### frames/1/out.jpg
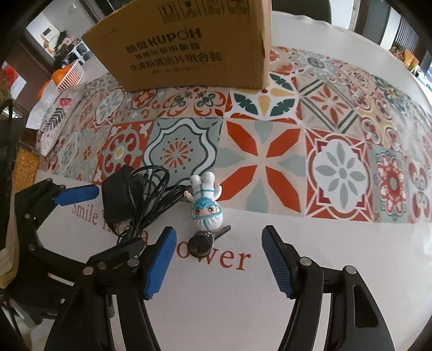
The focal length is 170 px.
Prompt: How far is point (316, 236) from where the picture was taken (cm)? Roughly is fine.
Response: 13 centimeters

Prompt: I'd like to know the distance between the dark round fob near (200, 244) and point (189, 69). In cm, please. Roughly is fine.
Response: 20 centimeters

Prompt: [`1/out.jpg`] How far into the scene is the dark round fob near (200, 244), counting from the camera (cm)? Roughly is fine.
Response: 14 centimeters

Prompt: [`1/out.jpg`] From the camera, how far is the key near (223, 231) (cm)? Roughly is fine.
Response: 15 centimeters

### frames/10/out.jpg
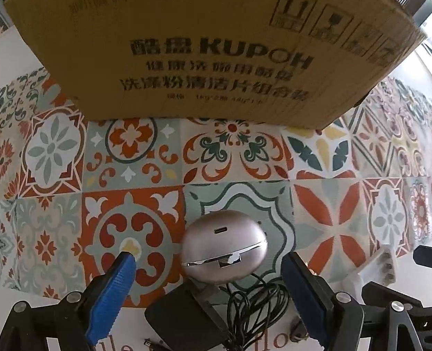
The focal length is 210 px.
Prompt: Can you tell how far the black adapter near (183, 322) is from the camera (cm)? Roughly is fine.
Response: 12 centimeters

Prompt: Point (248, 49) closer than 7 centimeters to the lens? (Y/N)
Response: N

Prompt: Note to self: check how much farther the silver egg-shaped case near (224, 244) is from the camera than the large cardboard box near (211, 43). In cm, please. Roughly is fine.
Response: 4 centimeters

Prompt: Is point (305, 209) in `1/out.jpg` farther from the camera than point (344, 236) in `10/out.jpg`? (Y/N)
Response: N

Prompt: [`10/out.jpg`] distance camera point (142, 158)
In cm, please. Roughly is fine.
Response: 17 centimeters

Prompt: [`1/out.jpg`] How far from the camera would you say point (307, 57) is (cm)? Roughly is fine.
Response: 19 centimeters

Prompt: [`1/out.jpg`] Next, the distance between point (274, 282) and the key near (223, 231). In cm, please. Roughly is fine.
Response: 7 centimeters

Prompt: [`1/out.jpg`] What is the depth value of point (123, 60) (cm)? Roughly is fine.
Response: 15 centimeters

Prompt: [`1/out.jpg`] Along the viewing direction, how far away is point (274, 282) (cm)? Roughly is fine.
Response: 13 centimeters

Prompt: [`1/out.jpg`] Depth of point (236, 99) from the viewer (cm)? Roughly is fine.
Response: 18 centimeters

